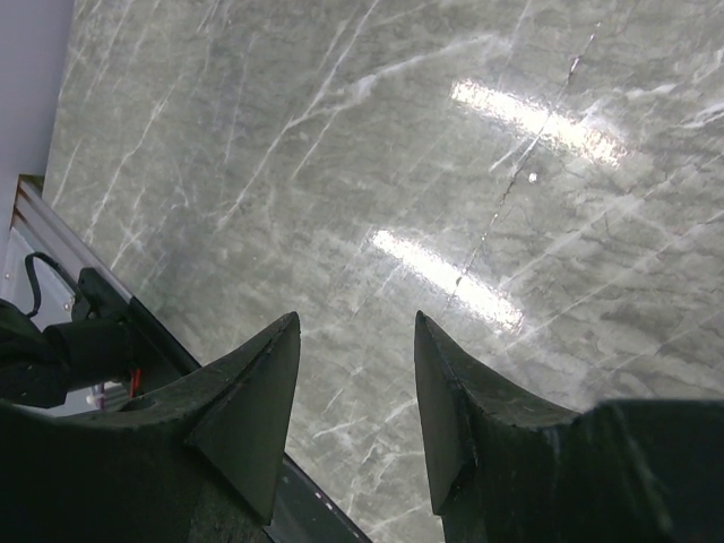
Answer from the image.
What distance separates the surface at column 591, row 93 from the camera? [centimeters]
21.1
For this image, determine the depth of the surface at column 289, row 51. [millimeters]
310
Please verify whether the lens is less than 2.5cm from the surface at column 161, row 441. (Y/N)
N
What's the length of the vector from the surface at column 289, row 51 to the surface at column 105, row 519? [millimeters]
319
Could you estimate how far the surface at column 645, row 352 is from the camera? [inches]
8.1
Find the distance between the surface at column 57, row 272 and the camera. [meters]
0.508
